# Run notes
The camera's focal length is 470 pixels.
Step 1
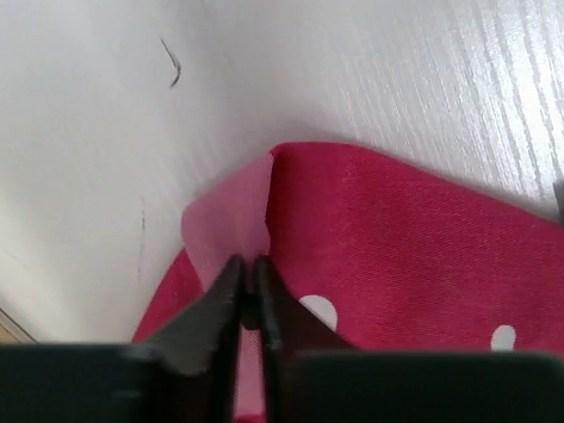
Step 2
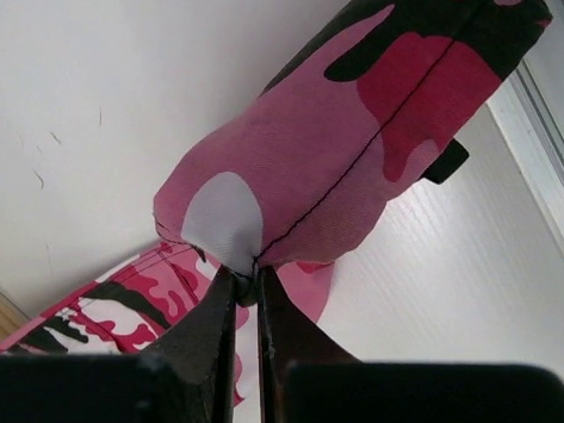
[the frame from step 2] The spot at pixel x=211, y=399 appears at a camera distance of 4.6cm.
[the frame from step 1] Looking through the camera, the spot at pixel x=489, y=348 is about 15.5cm away.
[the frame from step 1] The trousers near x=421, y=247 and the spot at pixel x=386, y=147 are 3.3cm apart.
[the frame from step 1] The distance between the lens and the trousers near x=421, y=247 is 14.8cm.
